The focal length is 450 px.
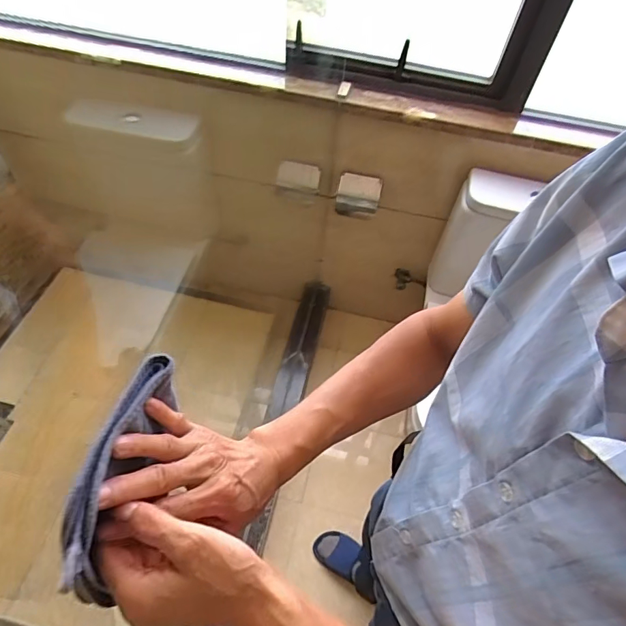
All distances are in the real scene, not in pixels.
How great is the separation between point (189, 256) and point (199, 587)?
61.21 inches

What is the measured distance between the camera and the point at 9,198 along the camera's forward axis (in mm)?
1623

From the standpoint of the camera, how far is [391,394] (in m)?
0.467

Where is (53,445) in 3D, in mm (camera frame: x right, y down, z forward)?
(-854, 437, 1469)

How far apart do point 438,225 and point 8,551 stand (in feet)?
5.346

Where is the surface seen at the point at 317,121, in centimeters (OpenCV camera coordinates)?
(1.2, -51.4, 120.0)

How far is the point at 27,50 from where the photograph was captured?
4.118 ft

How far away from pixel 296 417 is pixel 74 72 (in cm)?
132.0

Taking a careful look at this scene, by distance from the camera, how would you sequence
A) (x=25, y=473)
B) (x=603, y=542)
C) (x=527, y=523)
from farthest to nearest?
(x=25, y=473)
(x=527, y=523)
(x=603, y=542)

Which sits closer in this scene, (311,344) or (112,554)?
(112,554)

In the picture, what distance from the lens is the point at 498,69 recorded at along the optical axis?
1175 mm

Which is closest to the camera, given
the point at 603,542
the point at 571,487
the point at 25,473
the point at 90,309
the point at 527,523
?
the point at 603,542

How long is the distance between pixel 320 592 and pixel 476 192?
121.4 centimetres

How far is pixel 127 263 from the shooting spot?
1829 millimetres

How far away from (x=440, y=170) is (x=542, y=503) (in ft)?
4.110

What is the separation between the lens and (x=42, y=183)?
1.654m

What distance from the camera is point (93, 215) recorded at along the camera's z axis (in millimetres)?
1850

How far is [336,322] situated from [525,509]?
1534 mm

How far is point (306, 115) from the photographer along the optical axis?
3.887 ft

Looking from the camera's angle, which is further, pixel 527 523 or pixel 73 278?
pixel 73 278

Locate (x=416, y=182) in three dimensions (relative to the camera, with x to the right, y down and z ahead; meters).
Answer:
(0.316, -0.400, 1.366)

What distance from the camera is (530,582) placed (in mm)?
252

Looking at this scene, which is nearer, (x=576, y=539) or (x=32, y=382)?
(x=576, y=539)
